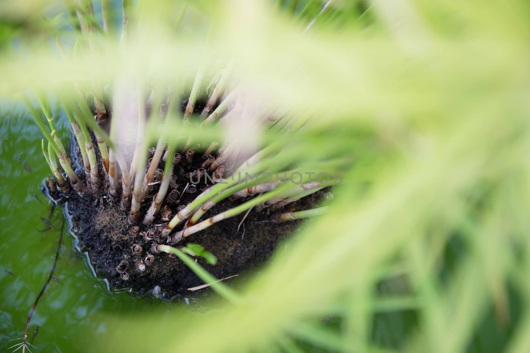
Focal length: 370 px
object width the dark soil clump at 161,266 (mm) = 205
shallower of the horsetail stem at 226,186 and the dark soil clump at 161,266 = horsetail stem
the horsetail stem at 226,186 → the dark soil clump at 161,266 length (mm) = 139
